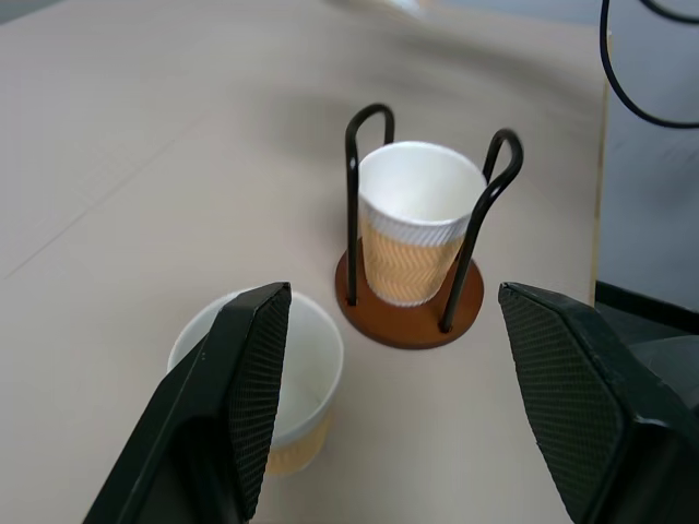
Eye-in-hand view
(1) does the spot at pixel (445, 175) sit closer to the lens than the spot at pixel (537, 326) does
A: No B: Yes
Solution: A
(2) Say which is more distant from the camera: the spot at pixel (319, 441) or the spot at pixel (546, 104).
A: the spot at pixel (546, 104) B: the spot at pixel (319, 441)
Solution: A
(3) Measure how far the spot at pixel (464, 268) and the spot at pixel (173, 183) are from each other.
A: 10 cm B: 17 cm C: 27 cm
Solution: C
(4) Figure out the depth difference between the spot at pixel (173, 183) and the closer spot at pixel (464, 268)
A: 22 cm B: 36 cm C: 14 cm
Solution: C
(5) Measure the straight-line distance from the spot at pixel (546, 104) to the spot at pixel (319, 441).
A: 42 cm B: 64 cm C: 97 cm D: 147 cm
Solution: A
(6) Distance of the spot at pixel (416, 249) from the lens?
A: 15 cm B: 24 cm
Solution: B
